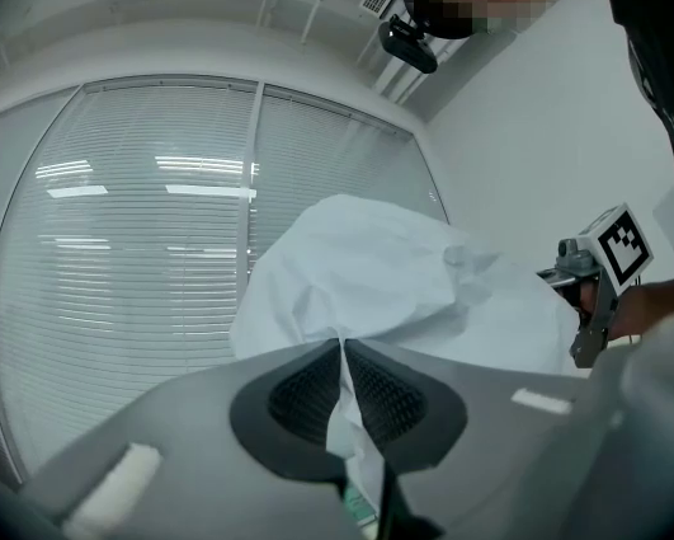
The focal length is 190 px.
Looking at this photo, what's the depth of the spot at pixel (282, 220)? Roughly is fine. Depth: 62 cm.
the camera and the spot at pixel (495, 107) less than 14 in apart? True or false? False
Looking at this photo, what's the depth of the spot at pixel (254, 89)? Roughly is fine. I'd say 70 cm.
